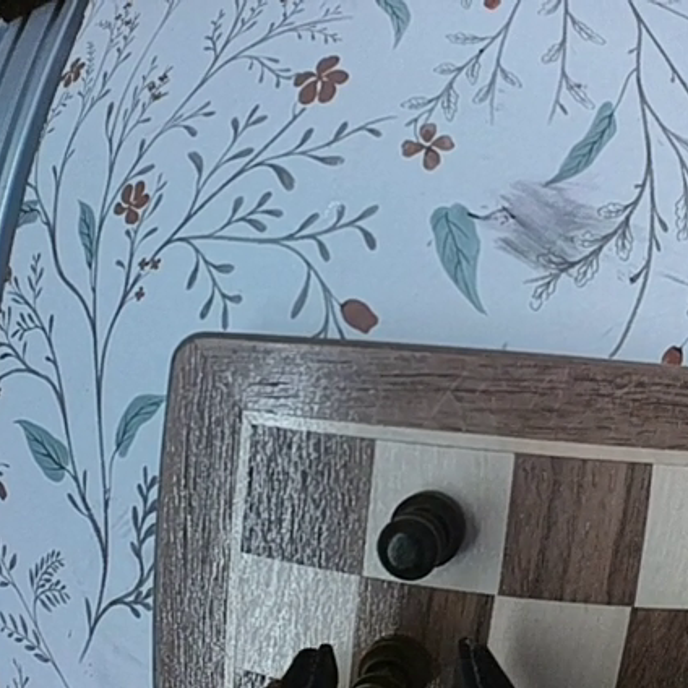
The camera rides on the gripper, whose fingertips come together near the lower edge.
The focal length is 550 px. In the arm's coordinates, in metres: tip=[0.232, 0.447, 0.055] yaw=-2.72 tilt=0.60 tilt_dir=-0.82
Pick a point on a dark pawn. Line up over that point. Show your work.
Dark pawn: pixel (393, 674)
Going straight down, the gripper lands at: (397, 659)
Gap right in the image ≈ -0.001 m
Gap up in the image ≈ -0.004 m
Image right, in the arm's axes = (cos(yaw), sin(yaw)) = (cos(-2.72), sin(-2.72)) = (-0.912, -0.409)
Image up, in the arm's axes = (-sin(yaw), cos(yaw)) = (0.409, -0.912)
Move = gap right * image right + gap up * image up = -0.001 * (-0.912, -0.409) + (-0.004) * (0.409, -0.912) = (-0.001, 0.004) m
New position = tip + move = (0.232, 0.447) + (-0.001, 0.004) = (0.231, 0.451) m
Distance to move = sqrt((-0.001)^2 + 0.004^2) = 0.004 m
Already lined up (within 0.02 m)? 0.004 < 0.02, so yes
